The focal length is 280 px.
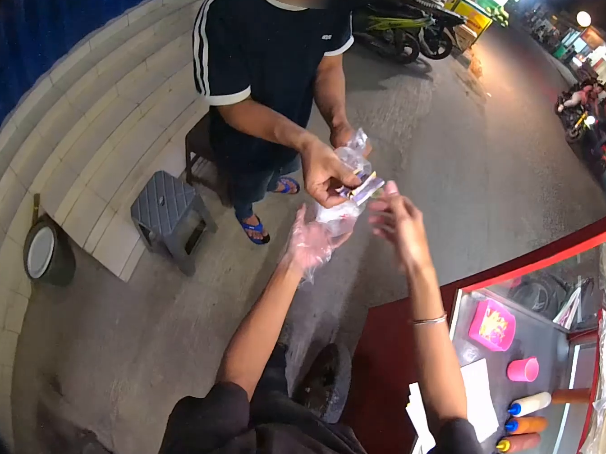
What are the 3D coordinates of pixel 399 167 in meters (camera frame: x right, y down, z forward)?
(0.777, -0.491, 2.129)

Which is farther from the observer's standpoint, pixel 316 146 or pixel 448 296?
pixel 448 296

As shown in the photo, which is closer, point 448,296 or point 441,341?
point 441,341

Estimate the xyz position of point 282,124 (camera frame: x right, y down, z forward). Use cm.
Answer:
(-4.4, -19.4, 50.5)

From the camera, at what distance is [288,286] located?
51.9 centimetres

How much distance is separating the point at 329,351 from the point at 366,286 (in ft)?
1.722

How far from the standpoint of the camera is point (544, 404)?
0.474 metres

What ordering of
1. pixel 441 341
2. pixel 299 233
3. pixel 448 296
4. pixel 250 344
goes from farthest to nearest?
pixel 448 296 > pixel 299 233 > pixel 250 344 > pixel 441 341

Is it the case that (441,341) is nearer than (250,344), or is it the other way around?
(441,341)

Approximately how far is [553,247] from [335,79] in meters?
0.634

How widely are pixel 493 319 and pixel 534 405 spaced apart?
0.338m

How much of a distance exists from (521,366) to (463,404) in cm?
42.5

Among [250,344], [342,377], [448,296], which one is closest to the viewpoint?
[250,344]

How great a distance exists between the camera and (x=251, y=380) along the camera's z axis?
398 millimetres

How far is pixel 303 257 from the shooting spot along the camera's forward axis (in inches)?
21.12

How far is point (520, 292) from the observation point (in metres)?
1.605

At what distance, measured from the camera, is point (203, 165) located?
1605mm

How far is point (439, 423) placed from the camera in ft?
1.021

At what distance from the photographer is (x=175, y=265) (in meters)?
1.383

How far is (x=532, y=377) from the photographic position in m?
0.492

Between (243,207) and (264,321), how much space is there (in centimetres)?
118.2

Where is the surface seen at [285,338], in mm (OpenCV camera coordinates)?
(-109, 571, 1362)

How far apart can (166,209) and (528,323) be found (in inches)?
57.45
